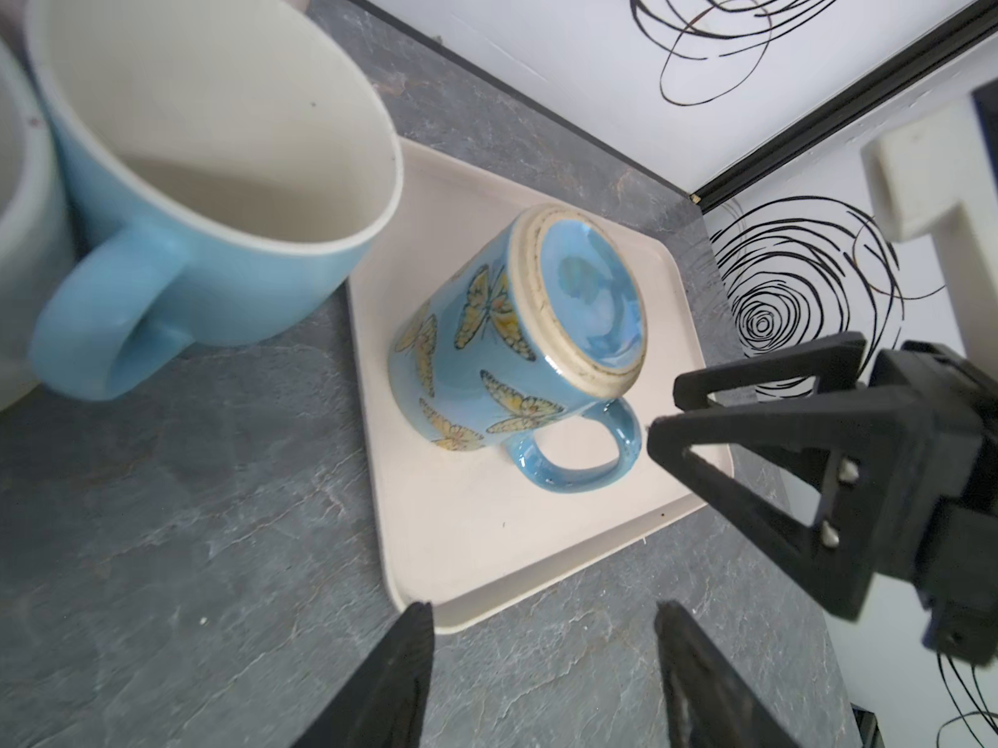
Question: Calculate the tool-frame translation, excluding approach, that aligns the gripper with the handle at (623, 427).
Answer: Right 4 centimeters, down 2 centimeters

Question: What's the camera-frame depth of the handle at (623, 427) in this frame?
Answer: 20 centimeters

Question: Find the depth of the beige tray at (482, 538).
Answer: 24 centimeters

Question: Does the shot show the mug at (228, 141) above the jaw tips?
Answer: Yes

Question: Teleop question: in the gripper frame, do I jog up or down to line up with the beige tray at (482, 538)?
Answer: Down

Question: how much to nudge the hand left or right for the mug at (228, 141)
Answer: Left 12 centimeters

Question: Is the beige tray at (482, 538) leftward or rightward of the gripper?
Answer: Left

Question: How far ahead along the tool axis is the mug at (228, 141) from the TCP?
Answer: 12 centimeters

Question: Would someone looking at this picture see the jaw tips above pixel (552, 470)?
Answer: No

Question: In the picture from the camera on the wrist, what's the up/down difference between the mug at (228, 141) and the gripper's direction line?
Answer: Up 9 centimeters

